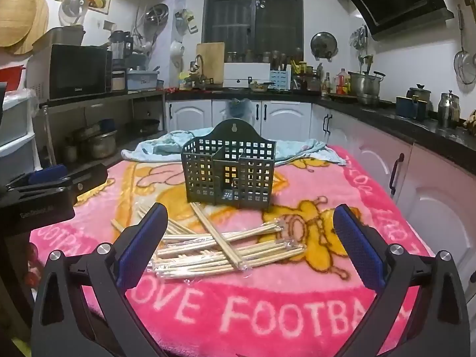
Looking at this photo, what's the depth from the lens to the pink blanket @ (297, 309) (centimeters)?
17.6 centimeters
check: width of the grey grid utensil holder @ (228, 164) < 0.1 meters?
no
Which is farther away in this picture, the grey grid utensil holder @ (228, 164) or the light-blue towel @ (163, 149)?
the light-blue towel
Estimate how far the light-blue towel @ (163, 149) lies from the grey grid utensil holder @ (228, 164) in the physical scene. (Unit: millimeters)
393 millimeters
